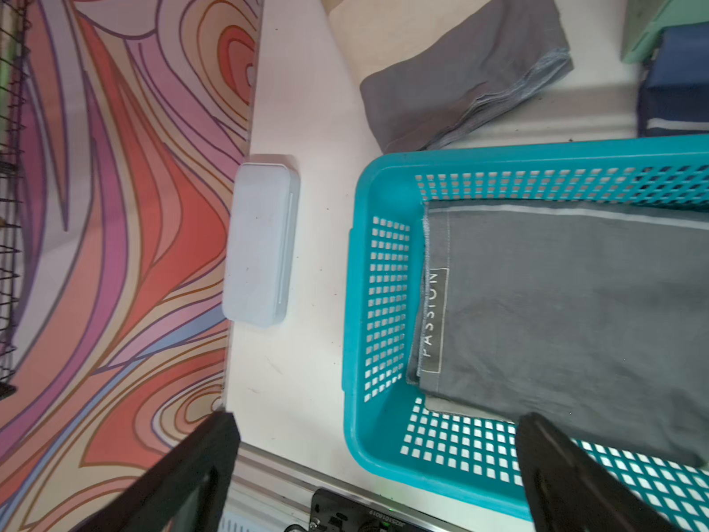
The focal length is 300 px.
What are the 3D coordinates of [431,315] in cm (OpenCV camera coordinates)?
(8.5, 5.0, 31.9)

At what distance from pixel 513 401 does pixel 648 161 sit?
0.725 feet

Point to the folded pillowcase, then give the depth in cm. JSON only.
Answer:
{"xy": [593, 322], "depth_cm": 26.6}

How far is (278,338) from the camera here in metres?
0.426

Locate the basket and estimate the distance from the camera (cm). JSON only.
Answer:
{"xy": [547, 152], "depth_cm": 21.2}

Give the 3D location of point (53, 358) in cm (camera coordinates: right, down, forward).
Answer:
(-30.3, 8.8, 32.5)

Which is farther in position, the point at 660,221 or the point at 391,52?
the point at 391,52

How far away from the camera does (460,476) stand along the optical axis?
243 mm

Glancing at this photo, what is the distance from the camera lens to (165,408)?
1.437 ft

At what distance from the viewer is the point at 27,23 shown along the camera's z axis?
0.918ft

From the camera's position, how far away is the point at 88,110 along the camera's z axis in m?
0.321

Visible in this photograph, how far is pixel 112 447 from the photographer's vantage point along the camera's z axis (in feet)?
1.252

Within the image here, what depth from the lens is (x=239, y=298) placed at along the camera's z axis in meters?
0.414

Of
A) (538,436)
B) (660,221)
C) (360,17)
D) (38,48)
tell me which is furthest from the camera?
(360,17)

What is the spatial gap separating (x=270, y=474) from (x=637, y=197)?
0.521 metres

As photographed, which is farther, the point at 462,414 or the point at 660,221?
the point at 462,414

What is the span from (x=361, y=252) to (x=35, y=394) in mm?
348

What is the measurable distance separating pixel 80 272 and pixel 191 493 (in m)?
0.356

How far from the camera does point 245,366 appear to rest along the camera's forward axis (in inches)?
17.63
